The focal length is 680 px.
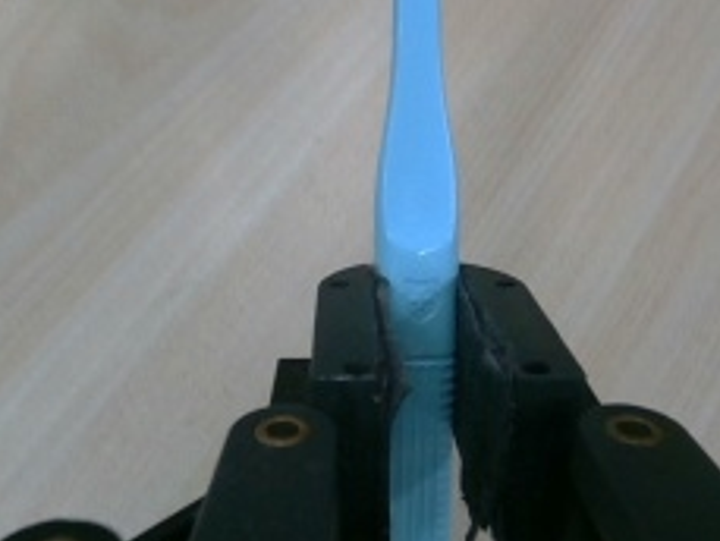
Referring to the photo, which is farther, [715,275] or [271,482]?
[715,275]

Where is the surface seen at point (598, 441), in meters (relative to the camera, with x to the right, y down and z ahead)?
(0.024, 0.017, 0.068)

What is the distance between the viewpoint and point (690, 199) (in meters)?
0.17

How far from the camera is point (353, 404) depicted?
7.6 cm

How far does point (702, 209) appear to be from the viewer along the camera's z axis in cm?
17.2

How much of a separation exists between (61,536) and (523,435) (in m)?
0.05

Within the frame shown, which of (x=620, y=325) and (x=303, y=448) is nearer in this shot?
(x=303, y=448)

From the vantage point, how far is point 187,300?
0.16 m

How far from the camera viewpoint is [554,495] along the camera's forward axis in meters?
0.08

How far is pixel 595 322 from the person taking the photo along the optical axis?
0.529ft

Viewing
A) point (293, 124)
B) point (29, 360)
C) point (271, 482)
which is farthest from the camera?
point (293, 124)

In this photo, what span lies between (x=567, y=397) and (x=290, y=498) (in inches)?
1.28

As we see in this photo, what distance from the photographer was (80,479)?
0.15 metres

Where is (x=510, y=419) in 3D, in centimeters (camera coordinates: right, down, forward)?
(1.7, 1.6, 7.5)

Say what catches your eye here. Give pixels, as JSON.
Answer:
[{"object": "toothbrush", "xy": [419, 212]}]

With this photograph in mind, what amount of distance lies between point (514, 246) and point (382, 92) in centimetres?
5.3

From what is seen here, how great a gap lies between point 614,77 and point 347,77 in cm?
7.2

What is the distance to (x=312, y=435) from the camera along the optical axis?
69mm
